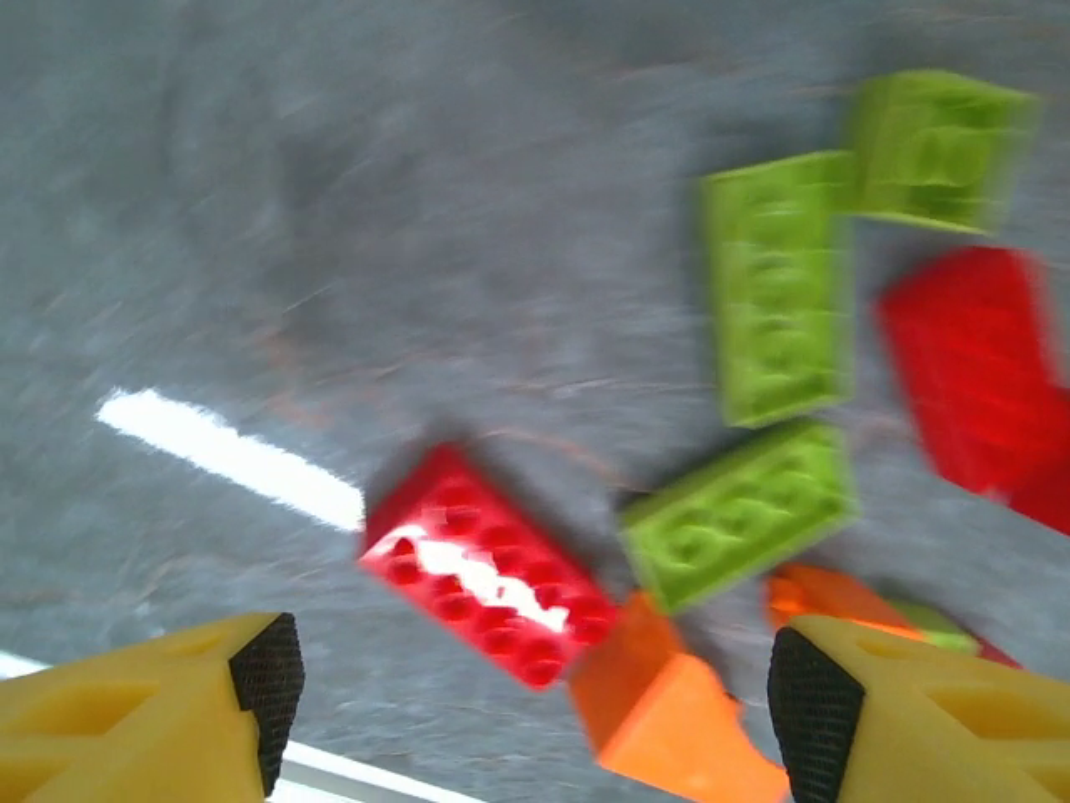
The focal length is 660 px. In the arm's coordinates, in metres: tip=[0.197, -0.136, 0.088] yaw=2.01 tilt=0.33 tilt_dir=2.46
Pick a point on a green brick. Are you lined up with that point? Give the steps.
Green brick: pixel (753, 509)
Going straight down, the gripper lands at: (457, 476)
Error right in the picture ≈ 0.083 m
Error up in the picture ≈ -0.025 m
Picture right, in the arm's axes = (cos(yaw), sin(yaw)) = (cos(2.01), sin(2.01)) = (-0.425, 0.905)
Picture up, in the arm's axes = (-sin(yaw), cos(yaw)) = (-0.905, -0.425)
Move = error right * picture right + error up * picture up = 0.083 * (-0.425, 0.905) + (-0.025) * (-0.905, -0.425) = (-0.013, 0.086) m
Target = tip + move = (0.197, -0.136) + (-0.013, 0.086) = (0.184, -0.050) m
Distance to move = sqrt((-0.013)^2 + 0.086^2) = 0.087 m
Lined up (within 0.02 m)? 0.087 >= 0.02, so no
